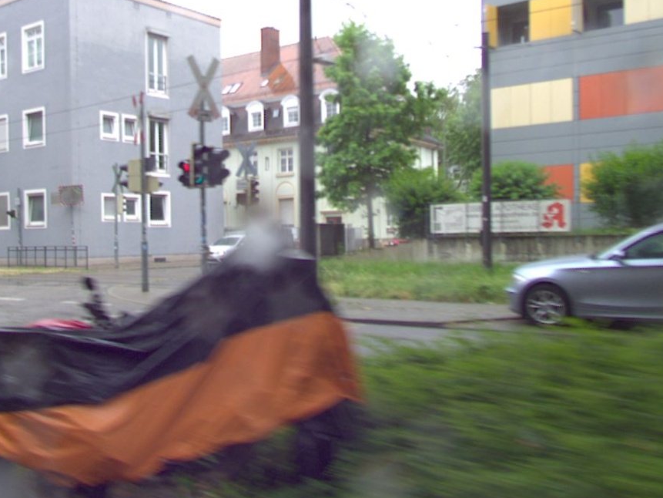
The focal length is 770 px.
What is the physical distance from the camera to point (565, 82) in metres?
26.8

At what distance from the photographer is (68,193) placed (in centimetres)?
3318

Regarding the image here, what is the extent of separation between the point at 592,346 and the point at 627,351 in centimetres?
44

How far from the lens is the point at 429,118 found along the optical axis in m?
27.0

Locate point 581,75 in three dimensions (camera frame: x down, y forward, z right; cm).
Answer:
(-546, 2651, 792)

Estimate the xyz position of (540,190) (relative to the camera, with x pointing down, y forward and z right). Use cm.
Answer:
(-164, 2327, 584)

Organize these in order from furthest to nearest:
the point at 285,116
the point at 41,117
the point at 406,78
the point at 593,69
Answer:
the point at 285,116 > the point at 41,117 > the point at 406,78 > the point at 593,69

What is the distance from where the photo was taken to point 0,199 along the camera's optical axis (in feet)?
120

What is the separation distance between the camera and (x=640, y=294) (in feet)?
35.1

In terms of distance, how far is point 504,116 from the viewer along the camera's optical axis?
2783 centimetres

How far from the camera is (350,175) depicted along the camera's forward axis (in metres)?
27.2

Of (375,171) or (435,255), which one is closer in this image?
(435,255)

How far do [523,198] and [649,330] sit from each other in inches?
498

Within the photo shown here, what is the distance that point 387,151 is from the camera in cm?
2619

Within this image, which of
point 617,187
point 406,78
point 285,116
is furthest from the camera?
point 285,116

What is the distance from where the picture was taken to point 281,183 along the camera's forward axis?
208ft

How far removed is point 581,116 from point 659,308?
17171mm

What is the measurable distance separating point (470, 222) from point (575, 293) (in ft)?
40.8

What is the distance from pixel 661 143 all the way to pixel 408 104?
7608 millimetres

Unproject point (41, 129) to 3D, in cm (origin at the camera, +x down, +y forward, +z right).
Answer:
(-549, 3457, -1365)

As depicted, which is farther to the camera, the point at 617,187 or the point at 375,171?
the point at 375,171

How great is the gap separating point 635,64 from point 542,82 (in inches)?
110

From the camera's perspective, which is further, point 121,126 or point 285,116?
point 285,116
